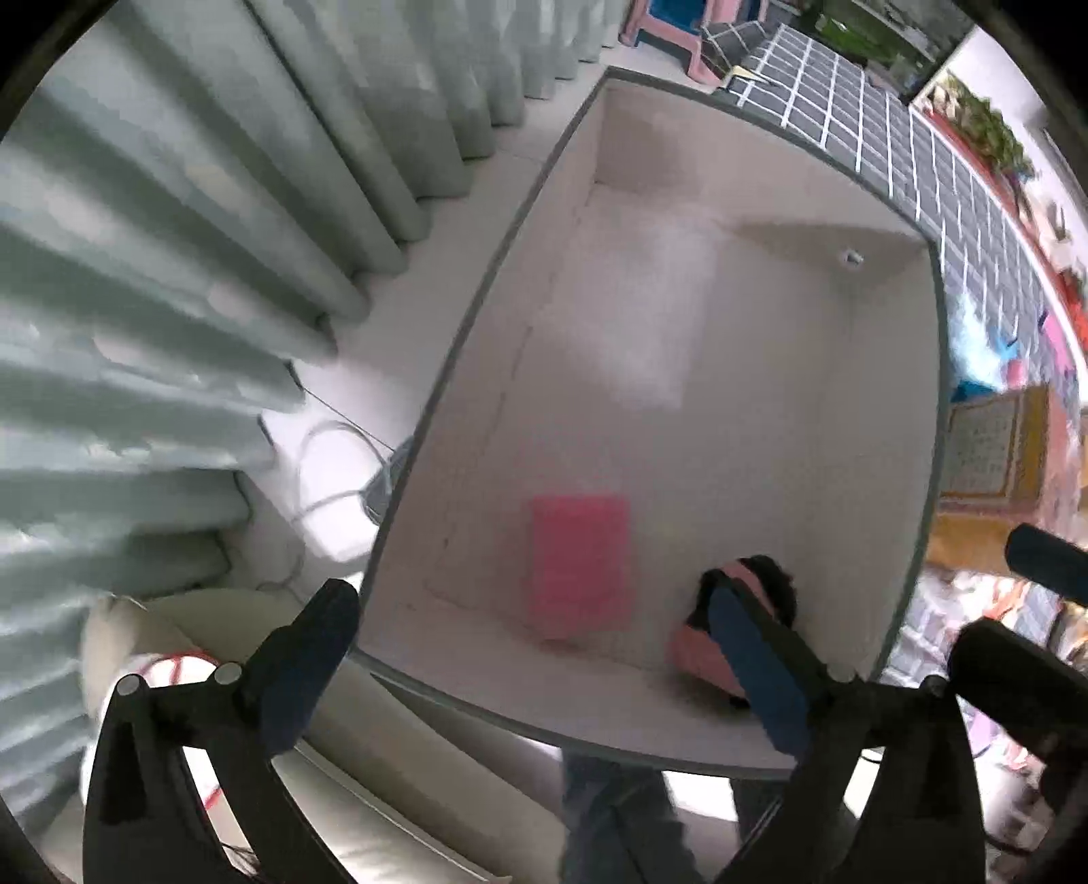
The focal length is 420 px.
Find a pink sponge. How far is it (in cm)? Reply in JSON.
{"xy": [579, 587], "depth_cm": 19.4}
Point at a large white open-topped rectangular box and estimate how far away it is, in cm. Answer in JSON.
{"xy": [704, 330], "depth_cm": 21.8}
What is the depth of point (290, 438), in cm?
79.5
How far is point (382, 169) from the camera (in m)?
0.556
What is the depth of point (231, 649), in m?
0.439
